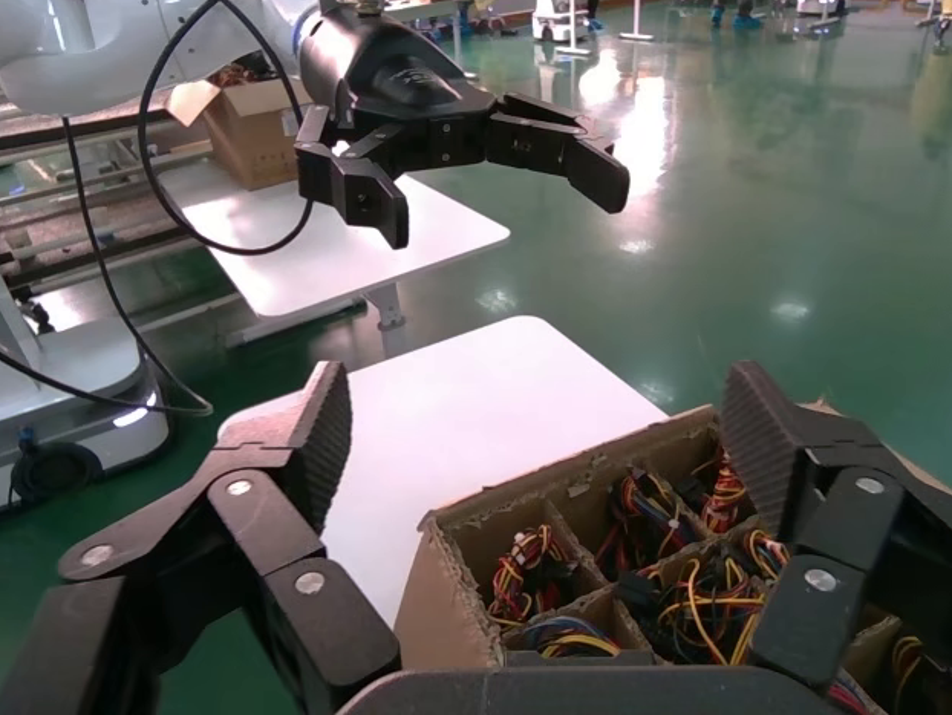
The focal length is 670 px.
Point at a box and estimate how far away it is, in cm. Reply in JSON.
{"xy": [245, 111], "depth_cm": 161.5}
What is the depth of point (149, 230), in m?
2.132
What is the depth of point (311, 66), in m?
0.403
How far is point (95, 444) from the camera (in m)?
1.661
